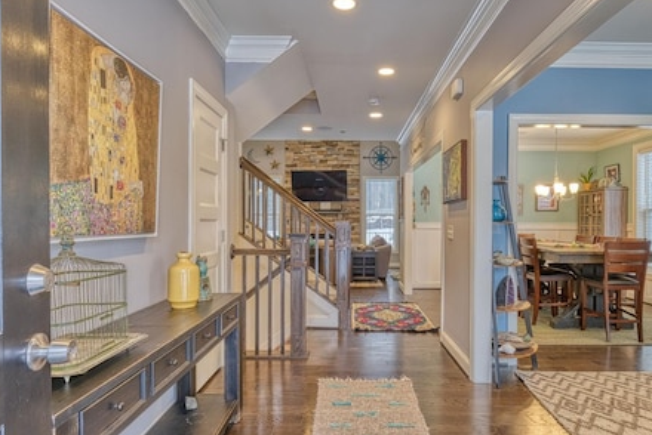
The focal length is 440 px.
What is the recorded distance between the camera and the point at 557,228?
7969 mm

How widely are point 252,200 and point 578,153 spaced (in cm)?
625

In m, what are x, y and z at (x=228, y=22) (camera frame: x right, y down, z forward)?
(-0.71, -1.45, 3.35)

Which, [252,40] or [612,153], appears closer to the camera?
[252,40]

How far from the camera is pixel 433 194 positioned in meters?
8.36

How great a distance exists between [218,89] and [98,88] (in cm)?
178

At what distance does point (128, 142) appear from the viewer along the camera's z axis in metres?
2.09

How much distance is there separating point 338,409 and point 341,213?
6729 mm

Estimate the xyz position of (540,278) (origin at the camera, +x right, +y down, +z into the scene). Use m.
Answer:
(2.51, 0.72, 4.96)

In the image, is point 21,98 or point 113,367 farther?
point 113,367

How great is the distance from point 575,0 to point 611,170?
21.5 feet

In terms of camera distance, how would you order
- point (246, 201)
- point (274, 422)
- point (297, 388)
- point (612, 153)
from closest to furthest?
point (274, 422), point (297, 388), point (246, 201), point (612, 153)

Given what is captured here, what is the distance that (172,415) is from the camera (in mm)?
2453

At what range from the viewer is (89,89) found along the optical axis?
1.80 metres

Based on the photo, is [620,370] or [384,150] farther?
[384,150]

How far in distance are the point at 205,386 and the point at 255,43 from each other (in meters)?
2.68

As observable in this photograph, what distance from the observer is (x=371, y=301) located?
6336 millimetres

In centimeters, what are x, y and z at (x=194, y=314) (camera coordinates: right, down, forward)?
(-63, 47, 214)

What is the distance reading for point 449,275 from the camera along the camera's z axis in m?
4.02

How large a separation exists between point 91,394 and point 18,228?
2.01 feet

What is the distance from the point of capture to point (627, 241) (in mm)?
4391

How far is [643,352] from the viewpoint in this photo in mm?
3785

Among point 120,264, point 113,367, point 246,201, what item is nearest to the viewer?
point 113,367
